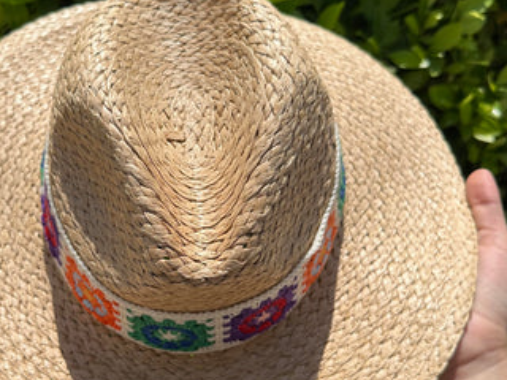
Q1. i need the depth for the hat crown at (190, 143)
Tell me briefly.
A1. About 27.3 inches from the camera.

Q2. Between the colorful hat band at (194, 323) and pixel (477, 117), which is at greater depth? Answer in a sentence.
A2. My answer is pixel (477, 117).

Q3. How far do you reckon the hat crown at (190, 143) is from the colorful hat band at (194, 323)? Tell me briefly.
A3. Around 4.3 inches, point to point.

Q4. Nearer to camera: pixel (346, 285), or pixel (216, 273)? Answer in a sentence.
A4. That would be pixel (216, 273).

